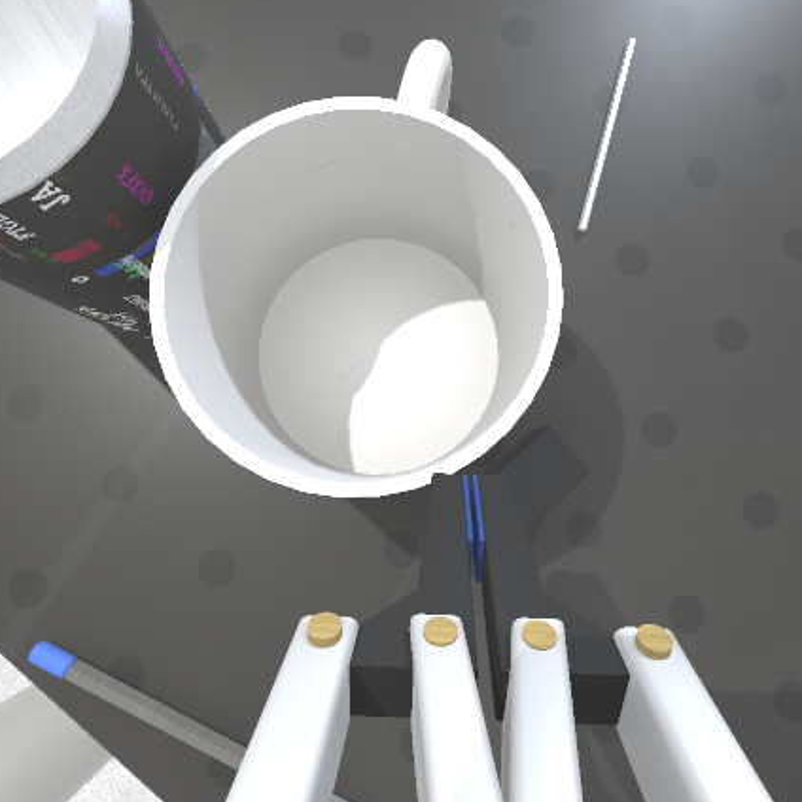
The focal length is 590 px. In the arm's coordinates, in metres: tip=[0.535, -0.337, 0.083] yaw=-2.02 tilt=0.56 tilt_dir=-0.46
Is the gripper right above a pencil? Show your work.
Pencil: pixel (195, 734)
Spot straight below the gripper: (445, 480)
Gap right in the picture ≈ -0.077 m
Gap up in the picture ≈ -0.083 m
Picture right, in the arm's axes = (cos(yaw), sin(yaw)) = (cos(-2.02), sin(-2.02)) = (-0.434, -0.901)
Picture up, in the arm's axes = (-sin(yaw), cos(yaw)) = (0.901, -0.434)
Move = gap right × picture right + gap up × picture up = -0.077 × (-0.434, -0.901) + (-0.083) × (0.901, -0.434) = (-0.041, 0.105) m
Target = tip + move = (0.535, -0.337) + (-0.041, 0.105) = (0.494, -0.232) m
Distance to move = √((-0.041)² + 0.105²) = 0.113 m
Lined up (within 0.02 m)? 0.113 ≥ 0.02, so no
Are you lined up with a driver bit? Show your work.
Driver bit: pixel (606, 137)
Spot straight below the gripper: (445, 480)
Gap right in the picture ≈ 0.055 m
Gap up in the picture ≈ 0.128 m
Picture right, in the arm's axes = (cos(yaw), sin(yaw)) = (cos(-2.02), sin(-2.02)) = (-0.434, -0.901)
Picture up, in the arm's axes = (-sin(yaw), cos(yaw)) = (0.901, -0.434)
Move = gap right × picture right + gap up × picture up = 0.055 × (-0.434, -0.901) + 0.128 × (0.901, -0.434) = (0.091, -0.105) m
Target = tip + move = (0.535, -0.337) + (0.091, -0.105) = (0.626, -0.442) m
Distance to move = √(0.091² + (-0.105)²) = 0.139 m
Lined up (within 0.02 m)? 0.139 ≥ 0.02, so no
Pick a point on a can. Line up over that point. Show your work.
Can: pixel (33, 91)
Spot straight below the gripper: (445, 480)
Gap right in the picture ≈ -0.080 m
Gap up in the picture ≈ 0.068 m
Picture right, in the arm's axes = (cos(yaw), sin(yaw)) = (cos(-2.02), sin(-2.02)) = (-0.434, -0.901)
Picture up, in the arm's axes = (-sin(yaw), cos(yaw)) = (0.901, -0.434)
Move = gap right × picture right + gap up × picture up = -0.080 × (-0.434, -0.901) + 0.068 × (0.901, -0.434) = (0.096, 0.043) m
Target = tip + move = (0.535, -0.337) + (0.096, 0.043) = (0.631, -0.294) m
Distance to move = √(0.096² + 0.043²) = 0.105 m
Lined up already (within 0.02 m)? 0.105 ≥ 0.02, so no
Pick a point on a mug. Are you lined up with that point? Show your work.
Mug: pixel (356, 292)
Spot straight below the gripper: (445, 480)
Gap right in the picture ≈ -0.034 m
Gap up in the picture ≈ 0.064 m
Picture right, in the arm's axes = (cos(yaw), sin(yaw)) = (cos(-2.02), sin(-2.02)) = (-0.434, -0.901)
Picture up, in the arm's axes = (-sin(yaw), cos(yaw)) = (0.901, -0.434)
Move = gap right × picture right + gap up × picture up = -0.034 × (-0.434, -0.901) + 0.064 × (0.901, -0.434) = (0.072, 0.003) m
Target = tip + move = (0.535, -0.337) + (0.072, 0.003) = (0.607, -0.334) m
Distance to move = √(0.072² + 0.003²) = 0.072 m
Lined up (within 0.02 m)? 0.072 ≥ 0.02, so no
